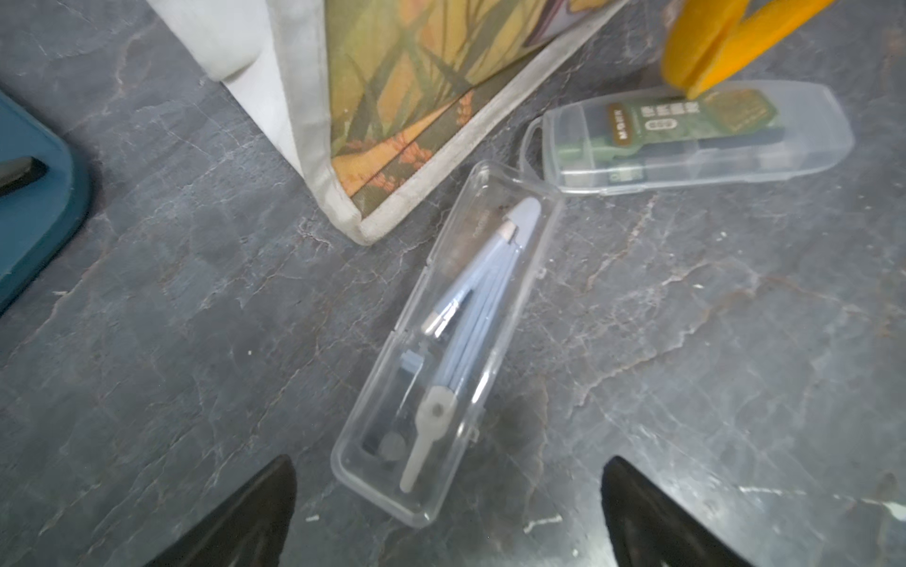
* **EE-frame delta to the yellow handle seen at 715,42:** 8.3 centimetres to the right; 10.7 centimetres up; 5.9 centimetres forward
* **fingertip-to-case seen at 413,420 distance:** 4.2 centimetres
